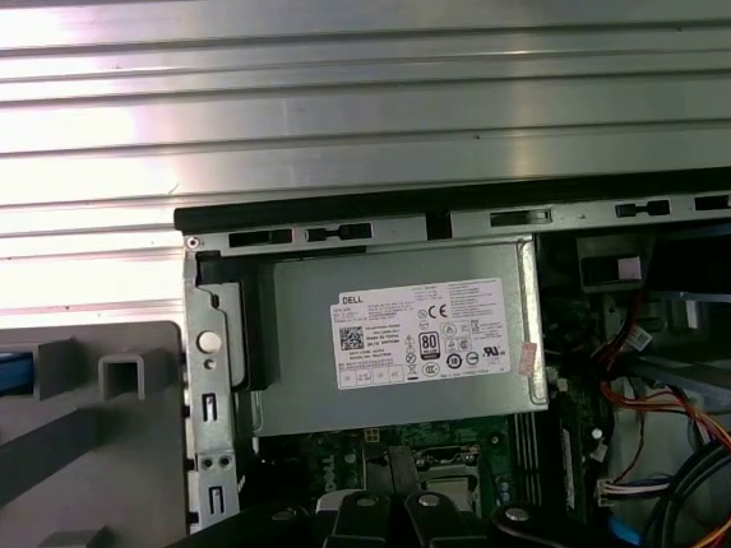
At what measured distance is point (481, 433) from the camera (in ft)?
1.191

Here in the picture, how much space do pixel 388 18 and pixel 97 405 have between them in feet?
1.201

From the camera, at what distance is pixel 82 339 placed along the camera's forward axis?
1.211ft

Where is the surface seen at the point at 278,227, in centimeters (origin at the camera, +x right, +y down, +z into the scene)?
(-3.7, -2.0, 21.3)

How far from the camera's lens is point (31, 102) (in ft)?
1.230

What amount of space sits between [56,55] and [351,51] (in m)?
0.225

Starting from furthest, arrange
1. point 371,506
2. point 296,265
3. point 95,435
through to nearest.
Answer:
point 95,435 → point 296,265 → point 371,506

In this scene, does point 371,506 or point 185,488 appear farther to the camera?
point 185,488

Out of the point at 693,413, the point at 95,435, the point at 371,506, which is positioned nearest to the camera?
the point at 371,506

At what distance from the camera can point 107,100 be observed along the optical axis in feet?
1.238

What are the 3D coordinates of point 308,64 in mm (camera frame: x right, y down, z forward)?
(-44, -161, 384)

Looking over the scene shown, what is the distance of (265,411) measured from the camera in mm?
220

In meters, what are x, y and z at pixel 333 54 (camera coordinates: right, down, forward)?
(-0.025, -0.170, 0.385)

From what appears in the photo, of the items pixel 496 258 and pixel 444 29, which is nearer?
pixel 496 258

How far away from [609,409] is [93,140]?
1.407 feet

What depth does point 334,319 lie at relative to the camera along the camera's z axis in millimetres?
222

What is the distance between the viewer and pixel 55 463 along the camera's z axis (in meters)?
0.316

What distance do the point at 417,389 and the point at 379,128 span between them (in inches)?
9.06

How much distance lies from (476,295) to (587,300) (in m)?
0.184

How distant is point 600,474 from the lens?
349 millimetres

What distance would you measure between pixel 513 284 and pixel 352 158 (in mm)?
199

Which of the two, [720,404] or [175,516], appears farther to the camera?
[175,516]

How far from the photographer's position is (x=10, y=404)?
36.1cm
